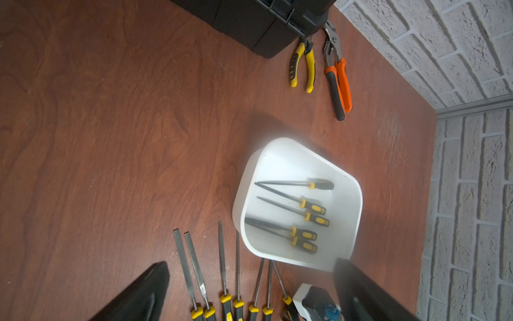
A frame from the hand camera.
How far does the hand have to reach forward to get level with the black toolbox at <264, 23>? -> That'd be 23.8 centimeters.
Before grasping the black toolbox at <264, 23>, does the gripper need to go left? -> No
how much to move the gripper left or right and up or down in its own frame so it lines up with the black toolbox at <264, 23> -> You'd move 1.7 centimeters right and 13.8 centimeters up.
